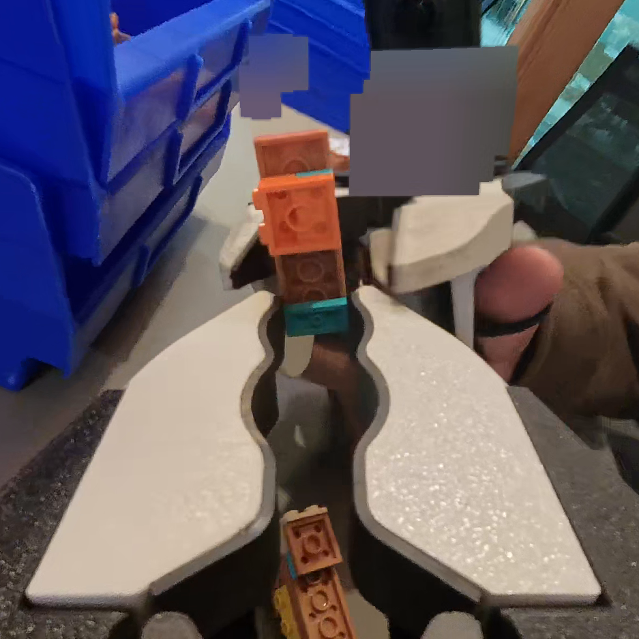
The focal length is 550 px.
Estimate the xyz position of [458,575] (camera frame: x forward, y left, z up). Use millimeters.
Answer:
(64, -16, -30)

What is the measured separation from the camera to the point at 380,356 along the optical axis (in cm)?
10.2

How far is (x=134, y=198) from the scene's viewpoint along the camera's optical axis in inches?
6.93

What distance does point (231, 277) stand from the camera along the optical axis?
0.438ft

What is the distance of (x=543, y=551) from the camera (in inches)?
2.65

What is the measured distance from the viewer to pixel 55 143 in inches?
5.42

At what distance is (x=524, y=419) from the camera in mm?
88

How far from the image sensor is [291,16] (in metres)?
0.696

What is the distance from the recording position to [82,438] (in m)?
0.084

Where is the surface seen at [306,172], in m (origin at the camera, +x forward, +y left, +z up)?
(0.121, 0.003, 0.032)

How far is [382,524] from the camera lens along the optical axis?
70mm

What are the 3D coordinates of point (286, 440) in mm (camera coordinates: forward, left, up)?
(243, 15, -54)
